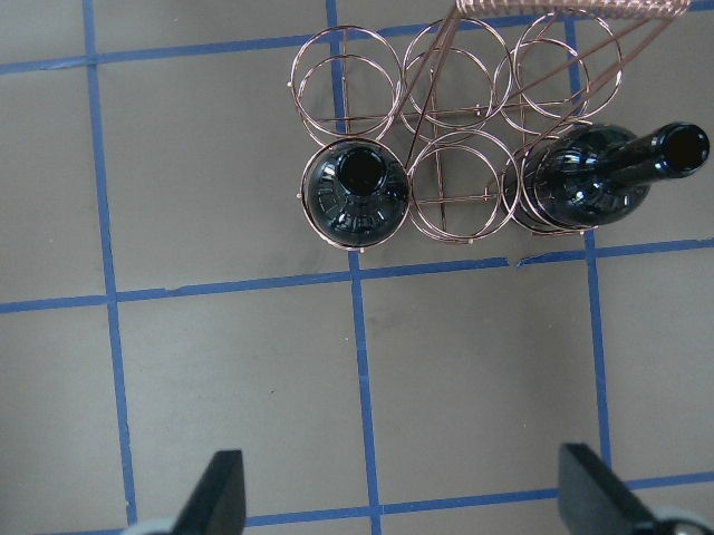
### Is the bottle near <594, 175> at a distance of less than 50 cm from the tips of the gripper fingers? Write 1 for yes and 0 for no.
1

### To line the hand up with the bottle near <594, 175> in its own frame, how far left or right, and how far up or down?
right 14.2 cm and up 10.2 cm

